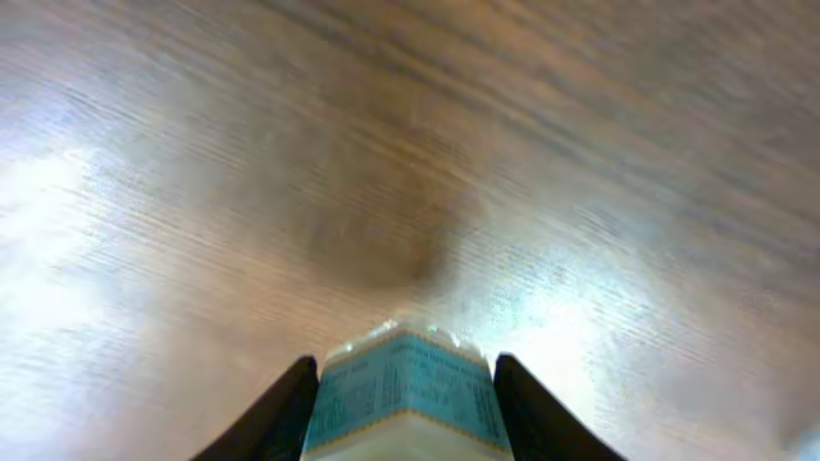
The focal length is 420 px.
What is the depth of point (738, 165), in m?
0.10
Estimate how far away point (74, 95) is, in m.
0.09
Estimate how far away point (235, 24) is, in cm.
8.6
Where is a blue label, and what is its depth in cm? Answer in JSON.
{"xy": [405, 377], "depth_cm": 7.5}
